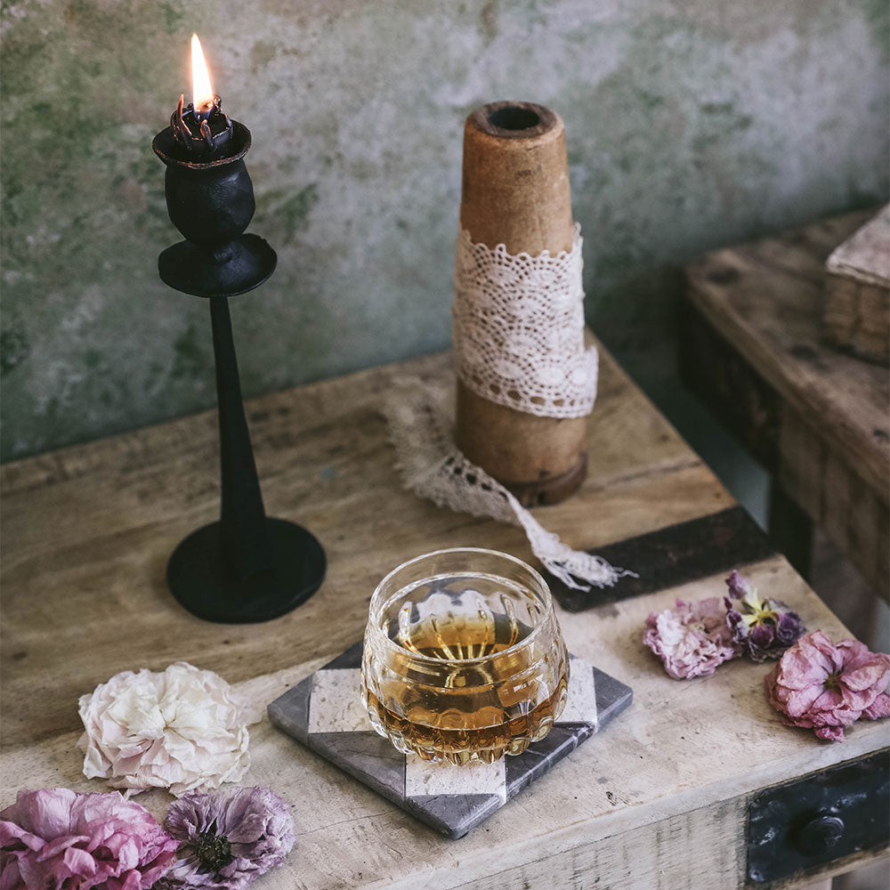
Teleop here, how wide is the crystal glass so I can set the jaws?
Close to 9.0 centimeters.
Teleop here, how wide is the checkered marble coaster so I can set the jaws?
Close to 8.5 centimeters.
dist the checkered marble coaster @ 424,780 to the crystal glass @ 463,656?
6.2 centimeters or so.
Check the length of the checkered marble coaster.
Estimated 15.2 centimeters.
